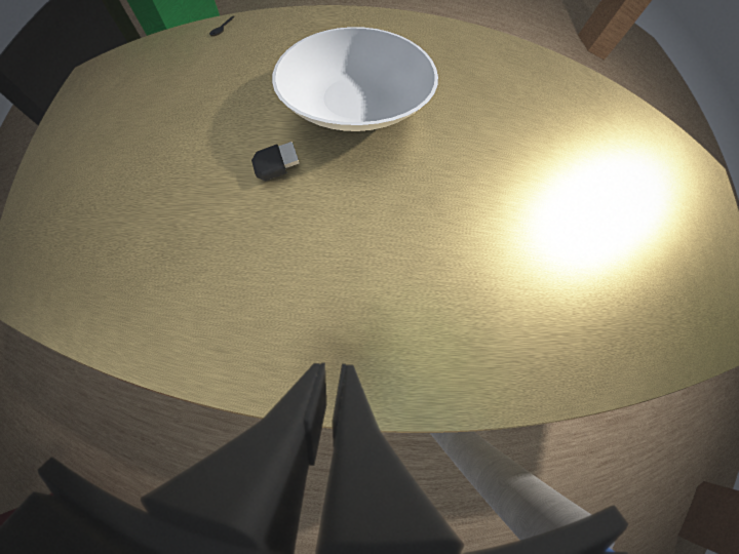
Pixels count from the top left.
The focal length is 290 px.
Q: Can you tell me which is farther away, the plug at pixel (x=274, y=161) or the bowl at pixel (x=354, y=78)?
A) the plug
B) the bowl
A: B
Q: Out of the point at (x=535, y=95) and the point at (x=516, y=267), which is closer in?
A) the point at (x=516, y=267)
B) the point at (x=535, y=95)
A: A
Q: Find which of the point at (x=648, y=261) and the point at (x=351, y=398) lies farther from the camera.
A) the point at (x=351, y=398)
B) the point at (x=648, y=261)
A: B
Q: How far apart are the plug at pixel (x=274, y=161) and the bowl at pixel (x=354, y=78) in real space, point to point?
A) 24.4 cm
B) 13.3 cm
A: B
